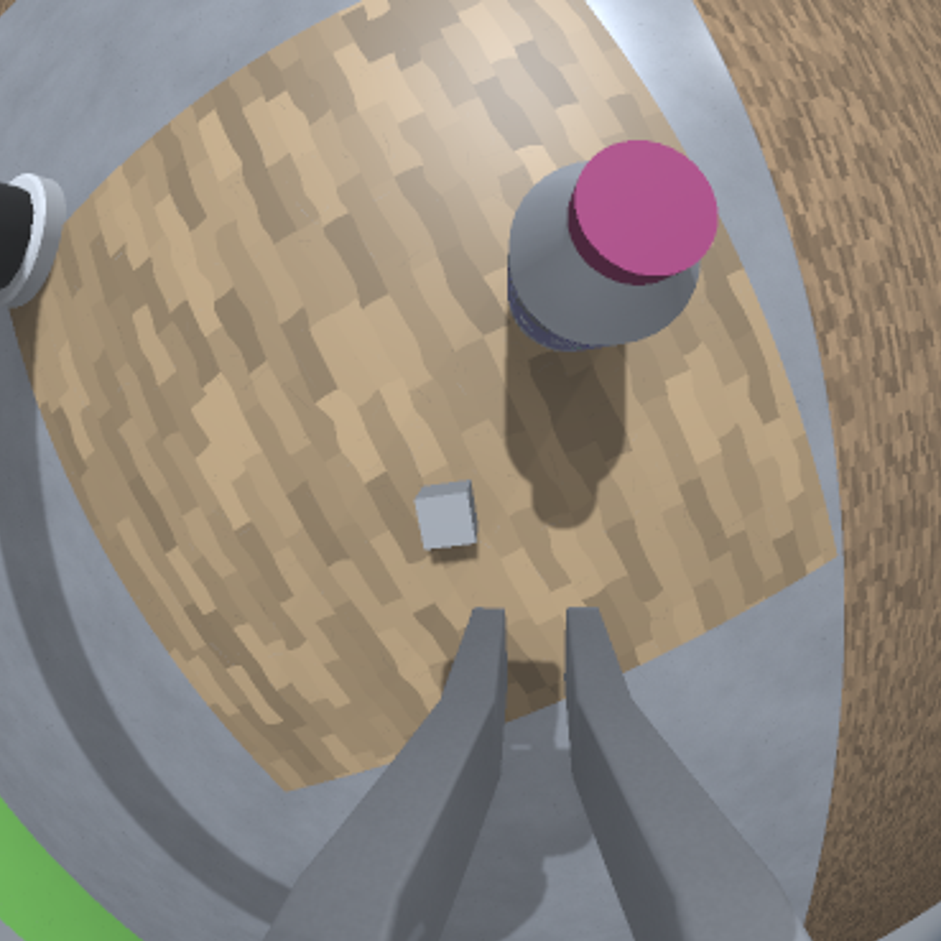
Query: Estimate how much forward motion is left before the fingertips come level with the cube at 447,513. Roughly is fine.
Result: 12 cm
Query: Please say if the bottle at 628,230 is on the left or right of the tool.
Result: right
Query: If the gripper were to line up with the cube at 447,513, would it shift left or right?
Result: left
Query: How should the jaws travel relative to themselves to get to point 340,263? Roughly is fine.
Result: left: 9 cm, up: 11 cm, forward: 14 cm
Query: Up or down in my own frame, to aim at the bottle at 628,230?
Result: up
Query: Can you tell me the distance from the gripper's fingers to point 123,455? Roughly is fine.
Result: 27 cm
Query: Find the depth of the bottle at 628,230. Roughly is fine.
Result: 9 cm
